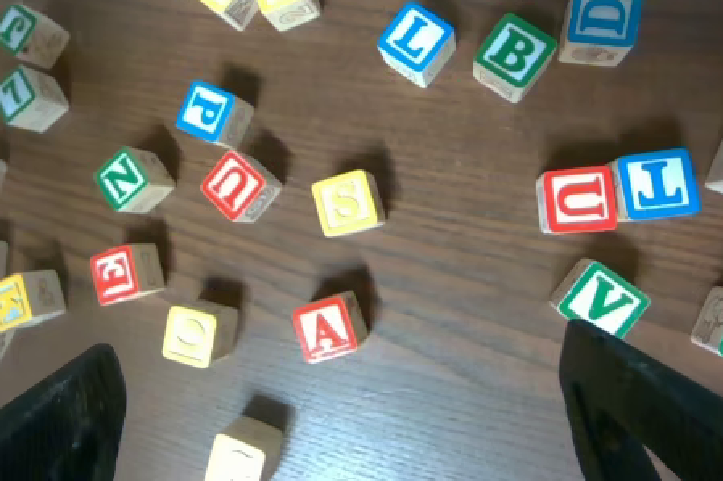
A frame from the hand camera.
Q: Any idea how wide the red-lettered cube at column 126, row 266 is? In cm, please. Number only.
A: 4.0
Q: Tell me how far into the scene the red-lettered cube at column 126, row 266 sits, measured from the camera. In cm, please. Number only.
A: 30.9
